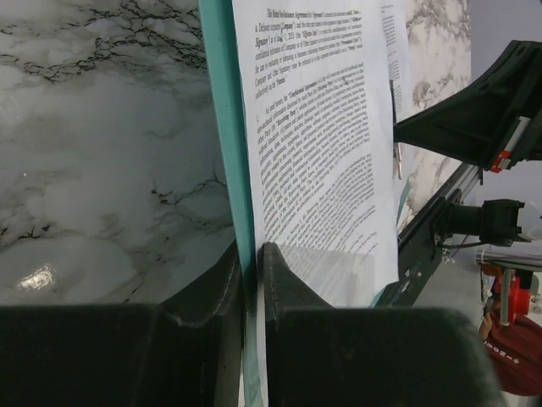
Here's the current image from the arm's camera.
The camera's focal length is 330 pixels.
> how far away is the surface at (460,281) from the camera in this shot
~85.8 centimeters
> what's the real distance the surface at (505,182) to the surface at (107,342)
~110.3 centimeters
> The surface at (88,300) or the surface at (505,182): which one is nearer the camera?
the surface at (88,300)
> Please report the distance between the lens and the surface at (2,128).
~16.3 centimeters
